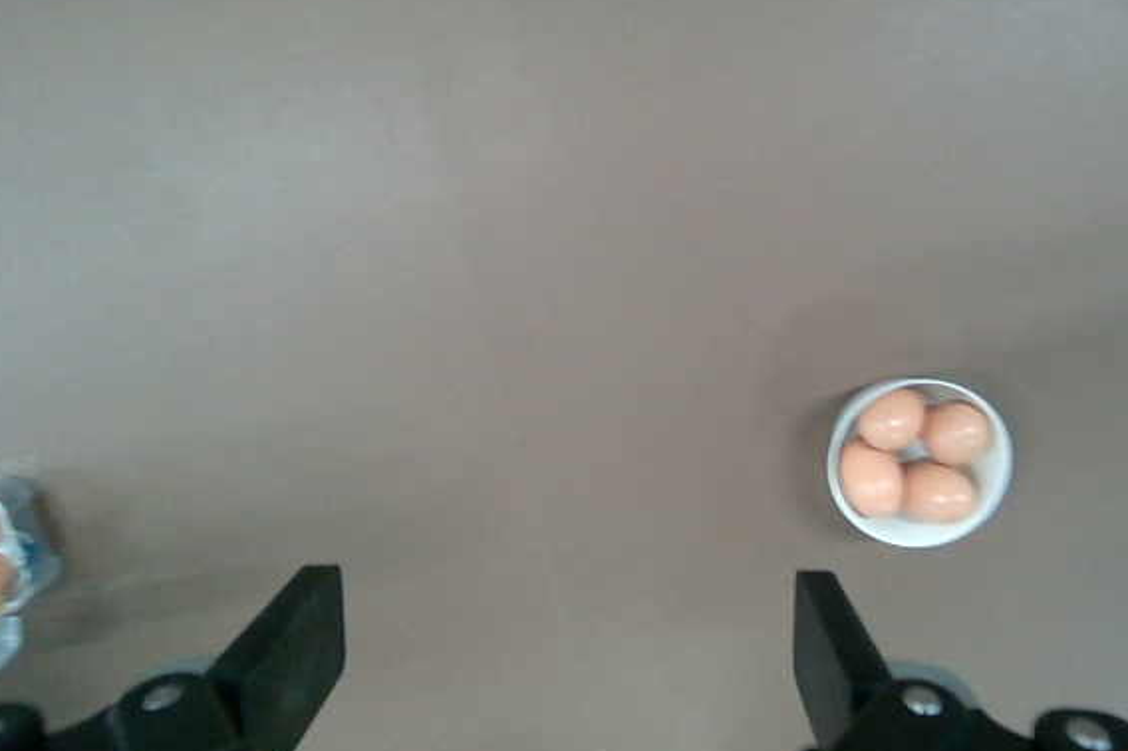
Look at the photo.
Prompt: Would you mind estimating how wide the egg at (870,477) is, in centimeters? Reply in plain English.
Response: In reality, the egg at (870,477) is 4.0 centimeters wide.

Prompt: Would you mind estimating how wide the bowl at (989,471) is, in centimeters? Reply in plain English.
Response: In reality, the bowl at (989,471) is 12.1 centimeters wide.

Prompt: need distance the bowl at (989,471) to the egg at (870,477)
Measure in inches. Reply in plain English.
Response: distance from the bowl at (989,471) to the egg at (870,477) is roughly 3.3 inches

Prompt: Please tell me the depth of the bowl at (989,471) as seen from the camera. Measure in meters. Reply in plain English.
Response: From the lens, the bowl at (989,471) is about 0.517 meters away.

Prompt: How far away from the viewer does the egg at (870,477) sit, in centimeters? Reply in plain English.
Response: Along the camera's viewing axis, the egg at (870,477) is 51.1 centimeters out.

